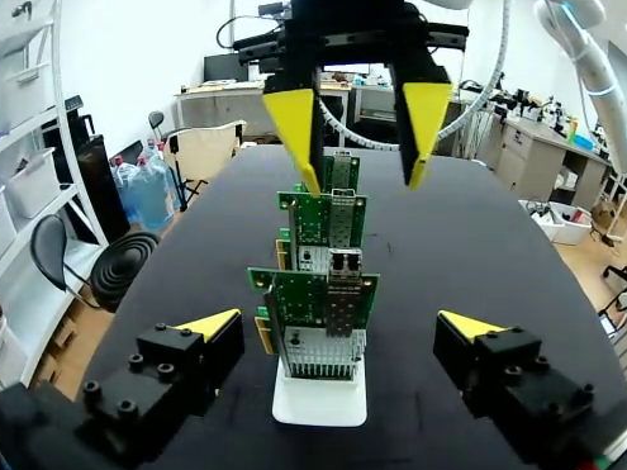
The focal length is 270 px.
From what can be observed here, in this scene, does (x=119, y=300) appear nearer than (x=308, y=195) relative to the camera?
No

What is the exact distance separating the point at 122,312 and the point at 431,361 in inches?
14.16

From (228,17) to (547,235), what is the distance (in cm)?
391.1

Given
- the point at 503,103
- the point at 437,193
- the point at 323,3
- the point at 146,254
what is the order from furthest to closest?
the point at 503,103
the point at 146,254
the point at 437,193
the point at 323,3

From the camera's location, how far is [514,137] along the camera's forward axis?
1467mm

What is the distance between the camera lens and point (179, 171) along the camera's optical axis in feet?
4.40

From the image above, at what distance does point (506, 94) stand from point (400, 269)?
210.7 cm

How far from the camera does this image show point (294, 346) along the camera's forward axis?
161 millimetres

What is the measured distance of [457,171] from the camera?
1.930ft

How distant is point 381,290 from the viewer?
30.9cm

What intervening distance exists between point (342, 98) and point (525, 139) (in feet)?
5.04

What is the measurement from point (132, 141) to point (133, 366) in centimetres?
259.9

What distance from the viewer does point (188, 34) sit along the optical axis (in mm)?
2118

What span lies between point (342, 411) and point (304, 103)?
0.23 m

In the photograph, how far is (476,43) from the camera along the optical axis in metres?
1.94

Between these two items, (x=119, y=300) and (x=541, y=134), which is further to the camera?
(x=541, y=134)

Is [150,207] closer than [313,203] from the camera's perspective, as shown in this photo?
No

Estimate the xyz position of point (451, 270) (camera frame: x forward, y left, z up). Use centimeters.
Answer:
(32.9, -18.8, -5.1)

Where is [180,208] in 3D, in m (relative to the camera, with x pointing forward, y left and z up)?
(1.777, 0.979, 0.179)

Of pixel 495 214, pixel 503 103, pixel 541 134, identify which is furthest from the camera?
pixel 503 103

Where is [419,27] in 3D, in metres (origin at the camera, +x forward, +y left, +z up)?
(0.106, -0.057, 0.116)

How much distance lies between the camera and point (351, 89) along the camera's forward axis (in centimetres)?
223.6

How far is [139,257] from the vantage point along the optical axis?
0.67 meters
